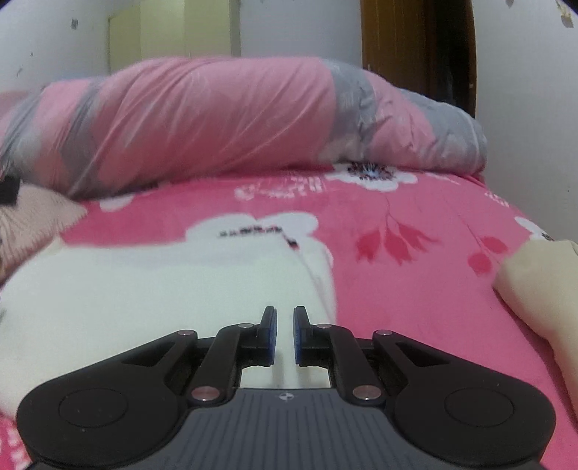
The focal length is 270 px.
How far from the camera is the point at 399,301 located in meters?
0.27

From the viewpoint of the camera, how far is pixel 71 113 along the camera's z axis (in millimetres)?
460

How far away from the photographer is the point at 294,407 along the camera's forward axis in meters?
0.05

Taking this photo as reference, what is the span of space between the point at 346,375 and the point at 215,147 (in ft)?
1.88

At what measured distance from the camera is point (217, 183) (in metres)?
0.58

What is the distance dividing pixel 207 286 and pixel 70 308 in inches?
6.09

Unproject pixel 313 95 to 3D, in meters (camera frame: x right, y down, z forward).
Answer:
(0.054, -0.303, 0.547)

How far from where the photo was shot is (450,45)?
5.019 feet

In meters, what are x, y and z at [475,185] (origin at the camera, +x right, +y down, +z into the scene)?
(0.509, -0.141, 0.626)

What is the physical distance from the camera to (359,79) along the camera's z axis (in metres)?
0.62

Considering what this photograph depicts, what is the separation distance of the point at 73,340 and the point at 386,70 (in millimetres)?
2305

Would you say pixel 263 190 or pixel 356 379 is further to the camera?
pixel 263 190

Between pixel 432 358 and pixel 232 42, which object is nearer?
pixel 432 358

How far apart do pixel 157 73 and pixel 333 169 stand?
0.48m

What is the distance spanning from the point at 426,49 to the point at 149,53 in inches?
88.94

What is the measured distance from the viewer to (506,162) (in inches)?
45.99

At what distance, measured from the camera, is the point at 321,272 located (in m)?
0.32

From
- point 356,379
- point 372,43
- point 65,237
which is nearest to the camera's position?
point 356,379

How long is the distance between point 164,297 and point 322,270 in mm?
178

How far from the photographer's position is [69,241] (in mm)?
417

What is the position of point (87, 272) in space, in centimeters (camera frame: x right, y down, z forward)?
(-24.9, 4.3, 27.4)

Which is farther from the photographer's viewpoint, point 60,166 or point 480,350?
point 60,166

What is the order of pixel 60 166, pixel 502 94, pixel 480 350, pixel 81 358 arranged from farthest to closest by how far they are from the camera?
pixel 502 94
pixel 60 166
pixel 480 350
pixel 81 358
